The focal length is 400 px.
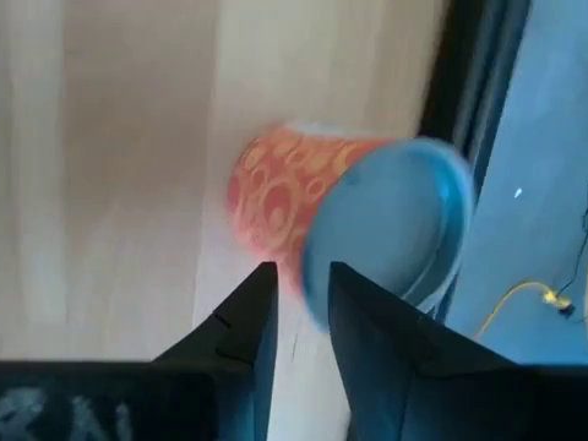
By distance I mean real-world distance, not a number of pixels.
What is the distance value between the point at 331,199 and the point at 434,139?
10.0 centimetres

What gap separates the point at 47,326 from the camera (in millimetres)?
127

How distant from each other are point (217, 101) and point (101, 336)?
0.095m

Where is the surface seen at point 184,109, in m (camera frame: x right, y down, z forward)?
(-0.037, -0.037, 0.129)

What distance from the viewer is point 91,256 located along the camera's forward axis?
0.419ft

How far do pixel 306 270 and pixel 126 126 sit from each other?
2.86 inches

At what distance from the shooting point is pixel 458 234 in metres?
0.125

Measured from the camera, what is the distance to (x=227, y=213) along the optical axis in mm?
148

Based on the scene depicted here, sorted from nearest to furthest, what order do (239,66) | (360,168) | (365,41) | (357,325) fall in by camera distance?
(357,325), (360,168), (239,66), (365,41)

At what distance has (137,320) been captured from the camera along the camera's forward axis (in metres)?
0.144

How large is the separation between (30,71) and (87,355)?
0.098 m

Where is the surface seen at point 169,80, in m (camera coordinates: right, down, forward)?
(-0.040, -0.045, 0.123)

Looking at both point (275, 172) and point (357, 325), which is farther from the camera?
point (275, 172)

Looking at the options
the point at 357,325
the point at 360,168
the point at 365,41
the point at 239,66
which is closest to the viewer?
the point at 357,325

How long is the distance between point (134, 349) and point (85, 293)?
31mm

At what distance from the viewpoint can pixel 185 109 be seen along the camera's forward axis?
0.129 metres

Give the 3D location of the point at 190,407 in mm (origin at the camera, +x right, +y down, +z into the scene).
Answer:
(-9, 16, 33)

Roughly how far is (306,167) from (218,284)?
0.224 feet

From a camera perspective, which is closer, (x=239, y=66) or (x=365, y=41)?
(x=239, y=66)

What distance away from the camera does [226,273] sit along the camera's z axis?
6.16 inches

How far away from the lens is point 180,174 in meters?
0.135

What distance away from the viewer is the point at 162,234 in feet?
0.453

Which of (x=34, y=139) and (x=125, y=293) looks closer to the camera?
(x=34, y=139)
